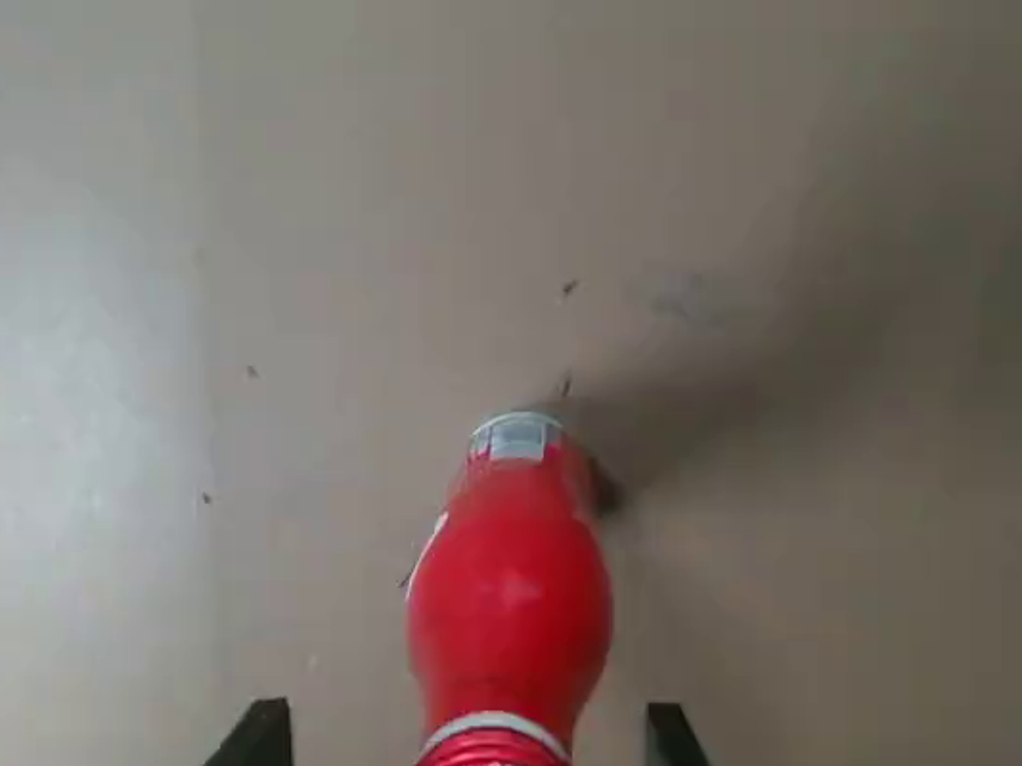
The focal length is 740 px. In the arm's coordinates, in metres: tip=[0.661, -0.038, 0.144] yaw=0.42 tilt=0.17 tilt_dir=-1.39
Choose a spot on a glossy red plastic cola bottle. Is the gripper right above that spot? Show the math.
Glossy red plastic cola bottle: at (508, 602)
Where the gripper would land: (473, 720)
Gap right in the picture ≈ 0.008 m
Gap up in the picture ≈ 0.025 m
Picture right, in the arm's axes = (cos(yaw), sin(yaw)) = (cos(0.42), sin(0.42)) = (0.913, 0.408)
Picture up, in the arm's axes = (-sin(yaw), cos(yaw)) = (-0.408, 0.913)
Move = gap right × picture right + gap up × picture up = 0.008 × (0.913, 0.408) + 0.025 × (-0.408, 0.913) = (-0.003, 0.026) m
Target = tip + move = (0.661, -0.038) + (-0.003, 0.026) = (0.658, -0.012) m
Length of the move = √((-0.003)² + 0.026²) = 0.026 m
Lined up (within 0.02 m)? 0.026 ≥ 0.02, so no
